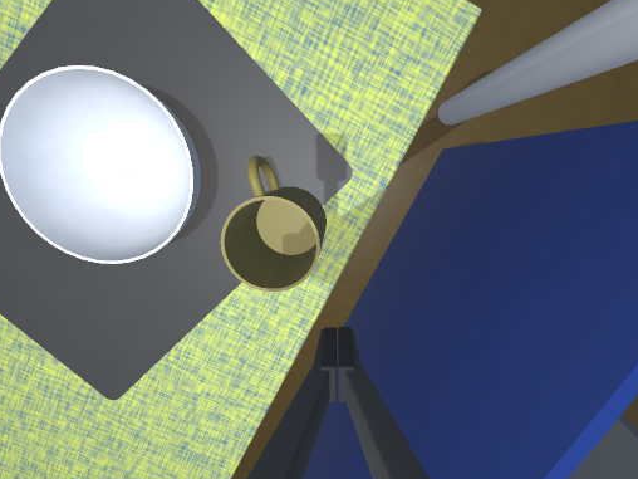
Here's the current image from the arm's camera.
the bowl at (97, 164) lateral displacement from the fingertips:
left 10.7 inches
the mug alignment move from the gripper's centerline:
left 3.0 inches, up 0.5 inches
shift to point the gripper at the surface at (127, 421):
left 11.6 inches, down 10.2 inches
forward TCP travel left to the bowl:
7.5 inches
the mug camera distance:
13.1 inches
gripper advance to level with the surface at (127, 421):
8.2 inches
